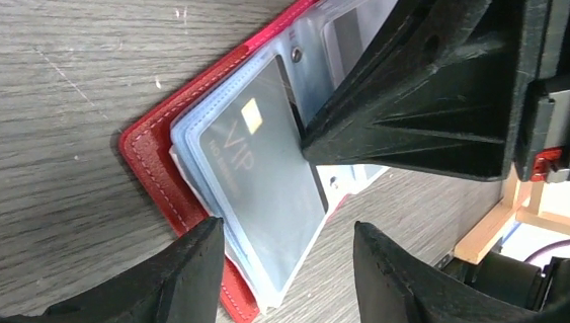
Is the card holder located at (x=158, y=169) more remote from the camera than the dark credit card located at (x=265, y=159)? Answer yes or no. no
Does the gap between the lens and point (x=463, y=256) exceed 0.9 metres? Answer yes or no. no
depth from camera for point (x=246, y=26)
(in metres) about 0.159 metres
How far does point (x=440, y=275) lie from the point of view of this shot, in metres? about 0.093 metres
How far would I have to move to get from point (x=246, y=26) to point (x=509, y=281) in a straight line, in metres? about 0.378 metres
Depth to point (x=234, y=314), please. (in metres) about 0.184 metres
Depth estimate for point (x=448, y=166), please. (in metres) about 0.168 metres
